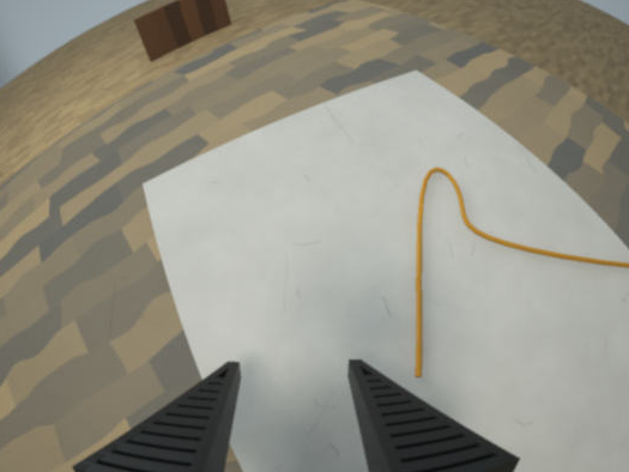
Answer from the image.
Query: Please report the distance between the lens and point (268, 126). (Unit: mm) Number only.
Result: 250
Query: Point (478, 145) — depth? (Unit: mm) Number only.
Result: 220
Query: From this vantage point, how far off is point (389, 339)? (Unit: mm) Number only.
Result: 153
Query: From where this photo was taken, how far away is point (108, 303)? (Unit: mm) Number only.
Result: 176
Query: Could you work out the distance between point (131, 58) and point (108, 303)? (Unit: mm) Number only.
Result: 2429
